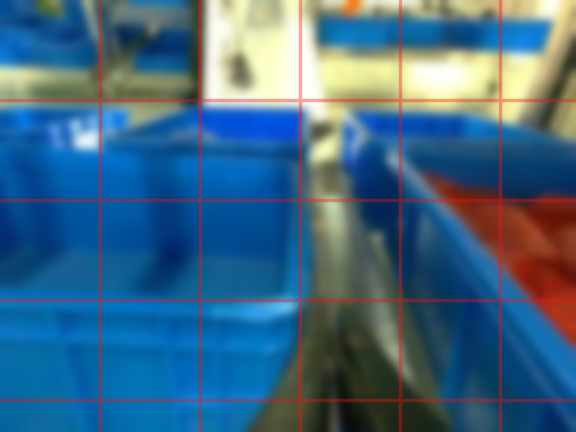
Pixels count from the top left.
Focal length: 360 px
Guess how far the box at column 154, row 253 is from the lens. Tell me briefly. Roughly 54.5 cm.
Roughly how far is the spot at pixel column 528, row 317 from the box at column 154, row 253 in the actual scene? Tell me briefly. Roughly 48.7 cm.
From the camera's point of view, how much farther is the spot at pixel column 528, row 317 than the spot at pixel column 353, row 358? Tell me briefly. Estimated 11.1 cm.
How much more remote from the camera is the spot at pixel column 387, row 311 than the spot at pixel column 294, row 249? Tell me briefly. Around 20.2 cm deeper.
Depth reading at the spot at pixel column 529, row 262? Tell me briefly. About 38.7 cm.
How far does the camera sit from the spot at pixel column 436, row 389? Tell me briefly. Depth: 37.2 cm.
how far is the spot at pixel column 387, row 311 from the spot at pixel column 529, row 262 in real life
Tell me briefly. It's about 17.1 cm.
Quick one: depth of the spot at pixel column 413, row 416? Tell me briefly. About 6.4 cm.
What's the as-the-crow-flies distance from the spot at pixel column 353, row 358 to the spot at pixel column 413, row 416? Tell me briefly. Around 2.0 cm.
